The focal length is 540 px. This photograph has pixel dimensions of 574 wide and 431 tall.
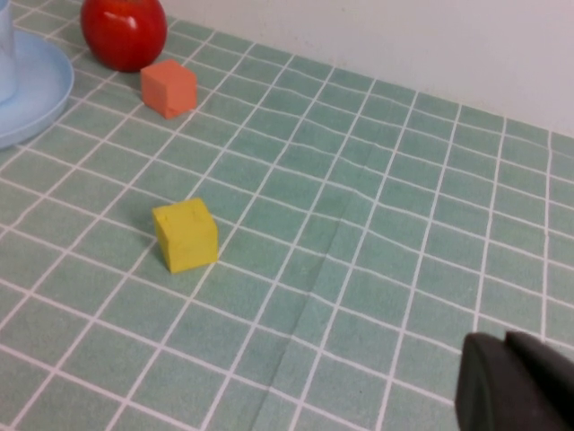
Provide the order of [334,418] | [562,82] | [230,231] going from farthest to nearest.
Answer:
[562,82] → [230,231] → [334,418]

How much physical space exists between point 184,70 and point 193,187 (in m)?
0.130

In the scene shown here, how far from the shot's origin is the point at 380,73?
605 millimetres

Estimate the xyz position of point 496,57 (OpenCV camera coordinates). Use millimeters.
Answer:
(219, -166, 553)

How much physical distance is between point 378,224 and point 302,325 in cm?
12.3

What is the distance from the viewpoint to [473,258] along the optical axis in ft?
1.419

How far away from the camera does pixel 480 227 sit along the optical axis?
18.06 inches

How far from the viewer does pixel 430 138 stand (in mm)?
539

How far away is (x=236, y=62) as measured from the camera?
1.946ft

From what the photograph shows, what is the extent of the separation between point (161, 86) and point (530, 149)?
367 mm

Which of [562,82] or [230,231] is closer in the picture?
[230,231]

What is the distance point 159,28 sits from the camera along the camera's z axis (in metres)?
0.542

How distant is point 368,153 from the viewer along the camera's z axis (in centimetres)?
50.9

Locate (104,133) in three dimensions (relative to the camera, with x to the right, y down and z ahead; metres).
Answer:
(-0.156, -0.079, 0.483)

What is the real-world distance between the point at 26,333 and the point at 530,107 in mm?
517

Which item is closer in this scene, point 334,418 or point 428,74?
point 334,418

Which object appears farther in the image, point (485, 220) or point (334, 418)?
point (485, 220)

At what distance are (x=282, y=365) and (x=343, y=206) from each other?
160mm

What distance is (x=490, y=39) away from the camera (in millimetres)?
543

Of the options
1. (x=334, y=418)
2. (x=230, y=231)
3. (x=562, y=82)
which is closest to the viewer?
(x=334, y=418)

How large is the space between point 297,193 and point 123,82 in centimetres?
22.1

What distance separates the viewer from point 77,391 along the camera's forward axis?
0.315 metres

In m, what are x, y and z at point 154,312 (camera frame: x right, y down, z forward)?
(-0.083, 0.060, 0.358)
